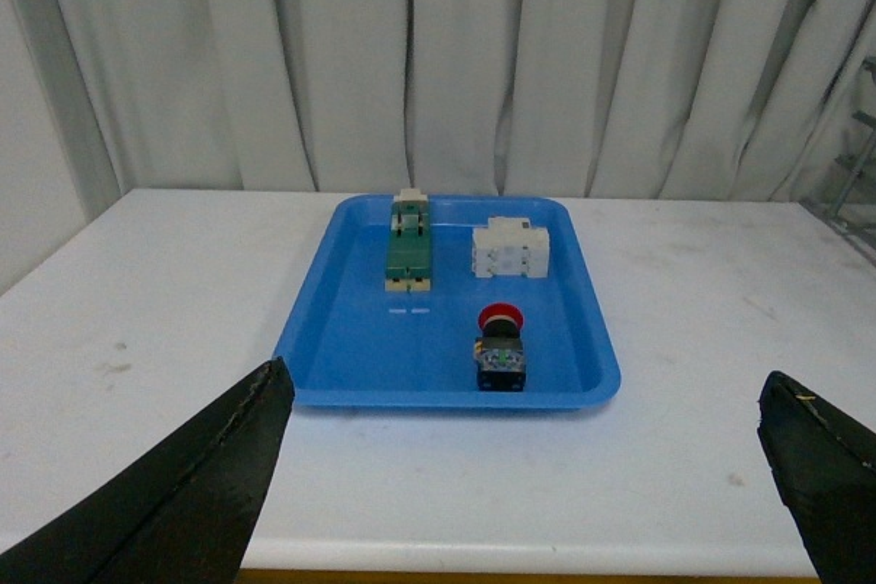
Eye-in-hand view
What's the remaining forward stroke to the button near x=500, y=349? 0.271 m
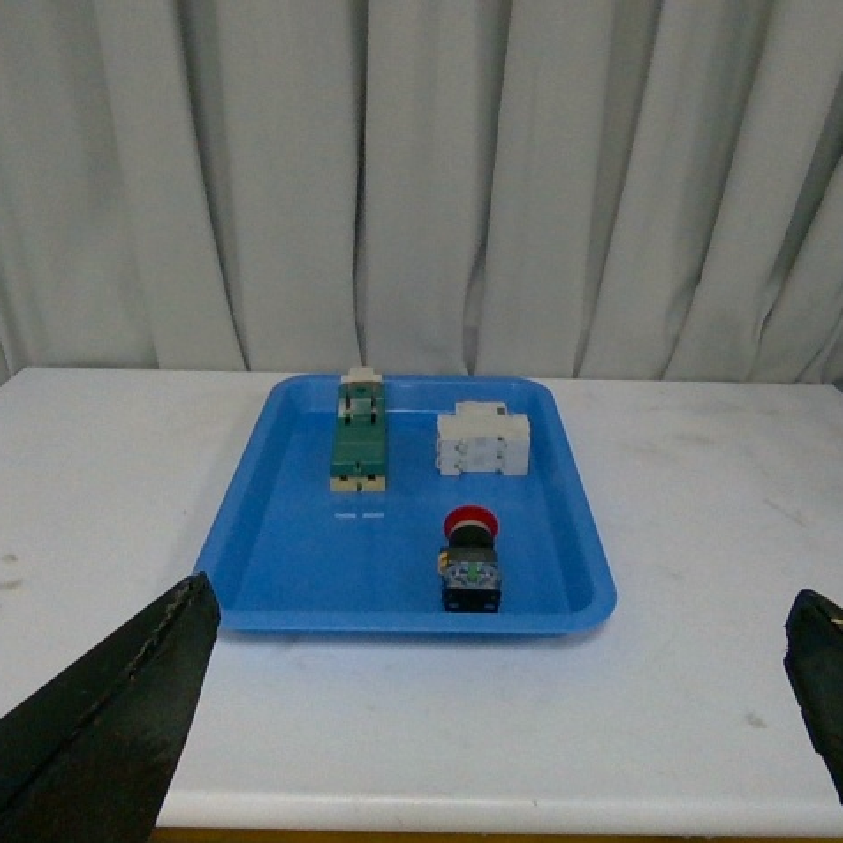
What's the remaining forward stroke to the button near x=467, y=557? 0.276 m
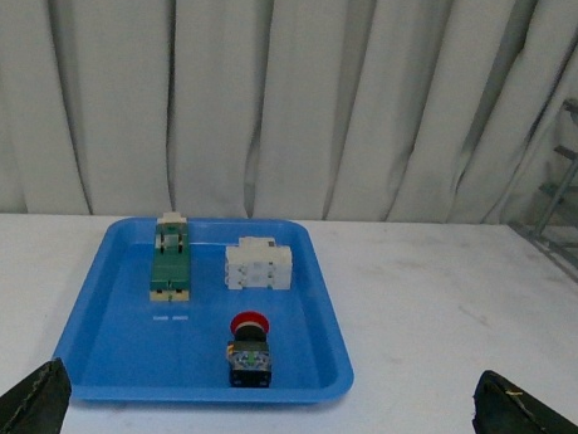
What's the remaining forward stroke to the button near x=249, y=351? 0.271 m
